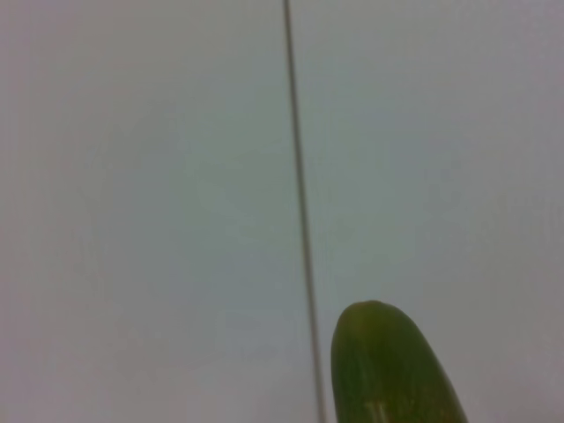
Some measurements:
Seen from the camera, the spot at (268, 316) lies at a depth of 362 mm.
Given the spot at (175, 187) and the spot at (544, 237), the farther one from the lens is the spot at (175, 187).
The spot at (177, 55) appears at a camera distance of 340 mm.
